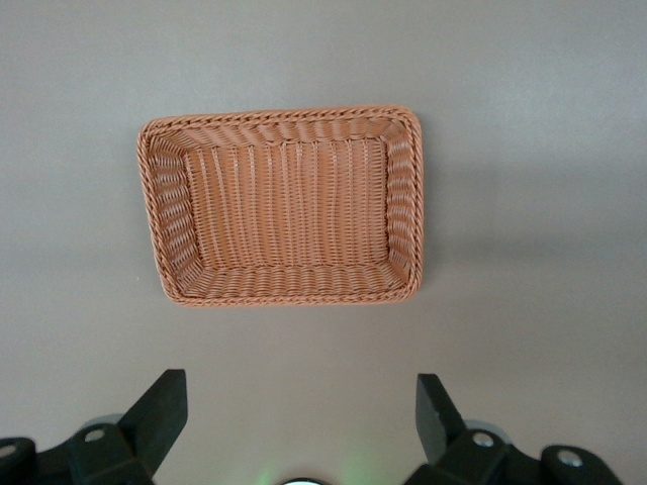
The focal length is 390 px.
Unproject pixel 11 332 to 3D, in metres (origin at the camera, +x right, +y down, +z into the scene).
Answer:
(-0.508, 0.139, 0.627)

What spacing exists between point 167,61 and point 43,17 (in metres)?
0.164

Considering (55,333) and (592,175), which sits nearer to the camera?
(592,175)

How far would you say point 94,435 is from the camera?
10.6 centimetres

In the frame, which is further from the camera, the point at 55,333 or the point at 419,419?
the point at 55,333

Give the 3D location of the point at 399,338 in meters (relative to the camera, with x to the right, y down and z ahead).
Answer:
(0.112, 0.141, 0.598)

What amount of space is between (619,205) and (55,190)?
794 millimetres

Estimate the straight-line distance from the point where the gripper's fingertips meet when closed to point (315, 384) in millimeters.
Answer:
489

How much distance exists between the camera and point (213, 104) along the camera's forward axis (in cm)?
52.1

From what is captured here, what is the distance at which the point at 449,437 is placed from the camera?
0.113 m

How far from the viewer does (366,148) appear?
20.40 inches

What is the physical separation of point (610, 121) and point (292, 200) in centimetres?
42.8

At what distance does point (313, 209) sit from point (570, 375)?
47.2 cm

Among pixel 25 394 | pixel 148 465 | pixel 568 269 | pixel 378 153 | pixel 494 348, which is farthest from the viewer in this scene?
pixel 25 394

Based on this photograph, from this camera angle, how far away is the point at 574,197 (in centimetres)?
53.1

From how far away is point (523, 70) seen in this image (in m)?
0.492

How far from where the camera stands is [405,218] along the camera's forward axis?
1.644 feet

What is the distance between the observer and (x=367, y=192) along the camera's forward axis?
53.5 centimetres

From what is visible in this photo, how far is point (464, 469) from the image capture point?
9.4 cm

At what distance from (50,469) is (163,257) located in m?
0.441

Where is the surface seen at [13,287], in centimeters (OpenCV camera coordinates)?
(-48.8, 6.3, 60.5)

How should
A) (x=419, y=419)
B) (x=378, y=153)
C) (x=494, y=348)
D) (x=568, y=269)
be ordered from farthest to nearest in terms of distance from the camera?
(x=494, y=348) → (x=568, y=269) → (x=378, y=153) → (x=419, y=419)

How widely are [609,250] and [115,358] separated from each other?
2.513 feet

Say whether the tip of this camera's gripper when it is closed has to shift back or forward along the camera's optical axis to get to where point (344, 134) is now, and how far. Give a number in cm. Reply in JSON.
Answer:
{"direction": "forward", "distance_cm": 33.9}

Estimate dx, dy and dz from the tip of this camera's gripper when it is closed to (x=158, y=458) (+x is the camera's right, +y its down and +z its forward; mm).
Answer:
(-45, 8, -36)

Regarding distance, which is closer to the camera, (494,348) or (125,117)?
(125,117)

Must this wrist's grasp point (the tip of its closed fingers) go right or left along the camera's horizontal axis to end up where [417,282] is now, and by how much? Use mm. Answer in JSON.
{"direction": "right", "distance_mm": 126}
